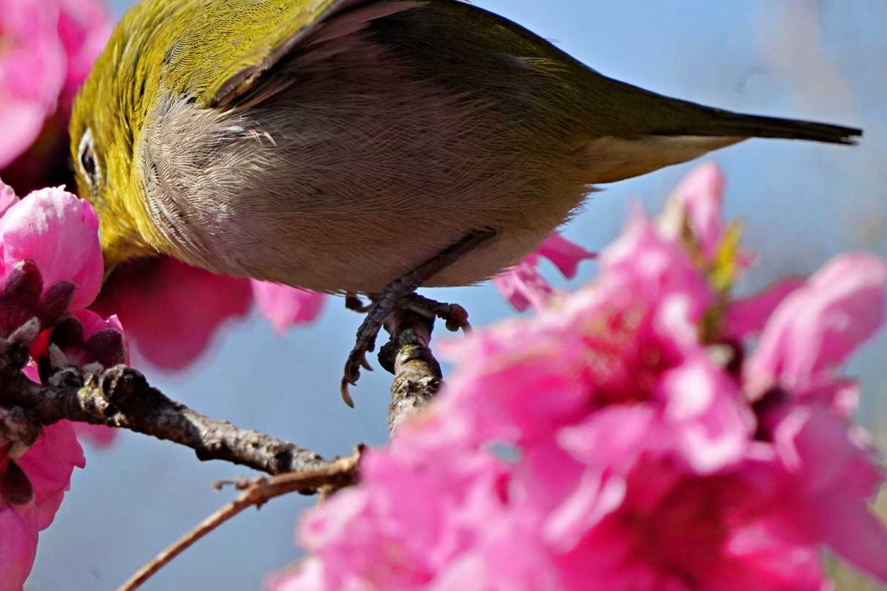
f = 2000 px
[request] Using depth, how far is the spot at [173, 350] from the yellow-green bird near [372, 110]? Use a full sentence.
[reply] The actual distance between the spot at [173, 350] and the yellow-green bird near [372, 110] is close to 1.6 inches.
[request] Figure out the depth difference between the spot at [173, 350] and the closer spot at [25, 301]
Use a full sentence.
[reply] The depth of the spot at [173, 350] exceeds that of the spot at [25, 301] by 2.6 inches.
[request] Kindly provide the distance between the spot at [479, 220] and the spot at [25, 301]. Use a full sentence.
[reply] The straight-line distance between the spot at [479, 220] and the spot at [25, 301] is 3.4 inches.
[request] Distance of the yellow-green bird near [372, 110] from the lens? Use a full sentence.
[reply] Judging by eye, the yellow-green bird near [372, 110] is 10.1 inches from the camera.
[request] How far away does the spot at [380, 172] sit from the point where this was shot? Use a full sentence.
[reply] In this image, the depth of the spot at [380, 172] is roughly 10.1 inches.
